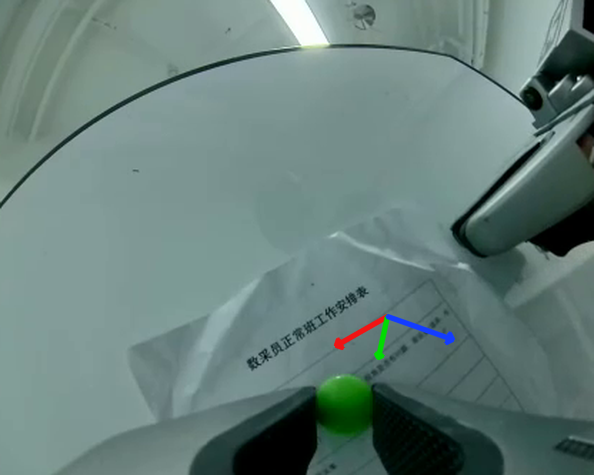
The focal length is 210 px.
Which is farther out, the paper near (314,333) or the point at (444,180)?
point at (444,180)
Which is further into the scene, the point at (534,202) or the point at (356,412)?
point at (356,412)
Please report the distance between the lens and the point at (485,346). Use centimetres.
8.8
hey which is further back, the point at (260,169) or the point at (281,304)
point at (260,169)
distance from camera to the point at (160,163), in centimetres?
20.3
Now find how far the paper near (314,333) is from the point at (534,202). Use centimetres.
13.0
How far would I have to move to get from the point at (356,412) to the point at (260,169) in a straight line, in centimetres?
18.7
